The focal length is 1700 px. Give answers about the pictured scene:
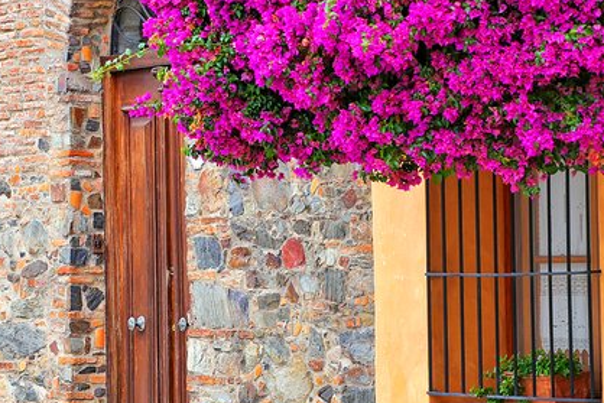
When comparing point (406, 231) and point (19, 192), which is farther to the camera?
point (19, 192)

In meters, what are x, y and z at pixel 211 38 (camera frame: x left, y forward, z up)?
(0.42, 7.93, 0.76)

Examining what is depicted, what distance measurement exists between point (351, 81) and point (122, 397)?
204 inches

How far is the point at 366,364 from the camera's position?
400 inches

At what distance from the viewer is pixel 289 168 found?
34.9ft

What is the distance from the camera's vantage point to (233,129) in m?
7.91

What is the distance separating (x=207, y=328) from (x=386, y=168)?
3574 millimetres

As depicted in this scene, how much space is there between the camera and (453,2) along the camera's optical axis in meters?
7.25

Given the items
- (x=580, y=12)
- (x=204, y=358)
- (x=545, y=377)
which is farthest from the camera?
(x=204, y=358)

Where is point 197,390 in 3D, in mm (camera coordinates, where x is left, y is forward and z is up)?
(682, 11058, -1232)

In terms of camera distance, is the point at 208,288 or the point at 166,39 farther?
the point at 208,288

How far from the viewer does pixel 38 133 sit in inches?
481

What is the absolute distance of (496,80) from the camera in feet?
23.6

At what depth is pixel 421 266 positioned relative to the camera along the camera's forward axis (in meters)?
9.87

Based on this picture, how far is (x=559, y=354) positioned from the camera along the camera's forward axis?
9497 millimetres

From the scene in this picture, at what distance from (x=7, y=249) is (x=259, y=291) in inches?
98.0

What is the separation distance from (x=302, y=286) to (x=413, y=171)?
2.61m

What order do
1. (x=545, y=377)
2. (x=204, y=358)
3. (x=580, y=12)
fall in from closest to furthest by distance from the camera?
(x=580, y=12) < (x=545, y=377) < (x=204, y=358)

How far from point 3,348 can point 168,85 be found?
4796mm

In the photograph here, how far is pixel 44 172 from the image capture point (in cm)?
1217

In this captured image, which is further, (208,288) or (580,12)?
(208,288)

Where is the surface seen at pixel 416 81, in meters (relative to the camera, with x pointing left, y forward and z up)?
(-0.50, 7.43, 0.52)

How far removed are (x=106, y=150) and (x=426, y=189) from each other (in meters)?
3.18
